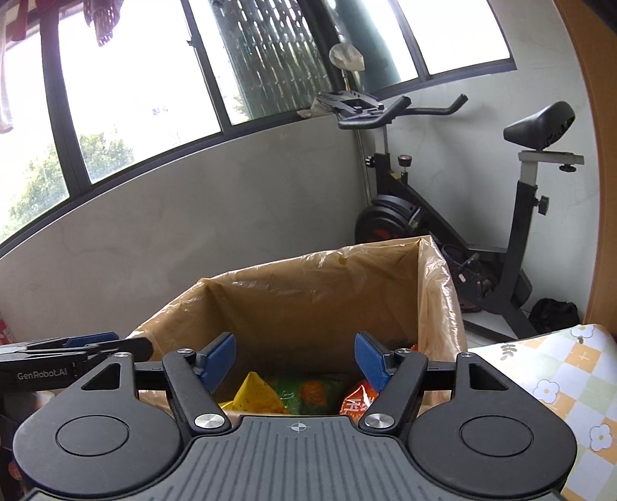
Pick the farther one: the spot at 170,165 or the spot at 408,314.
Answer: the spot at 170,165
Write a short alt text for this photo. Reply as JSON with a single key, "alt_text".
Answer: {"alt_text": "A black two-fingered gripper with blue pads in front of an open box holding colourful packets, in a room with windows."}
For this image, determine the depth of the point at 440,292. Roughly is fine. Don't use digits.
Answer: one hundred eighty-two millimetres
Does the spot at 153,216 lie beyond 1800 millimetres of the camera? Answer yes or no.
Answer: no
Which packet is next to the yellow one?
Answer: The green packet
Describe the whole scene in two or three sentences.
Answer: A dark gripper with blue finger pads faces an open, brown-lined box that has a few shiny, colourful packets inside. Behind it, an exercise bike stands in the corner against pale walls, below a row of dark-framed windows. A patterned cloth with flowers and checks covers the surface on the right.
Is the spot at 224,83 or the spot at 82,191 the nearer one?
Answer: the spot at 82,191
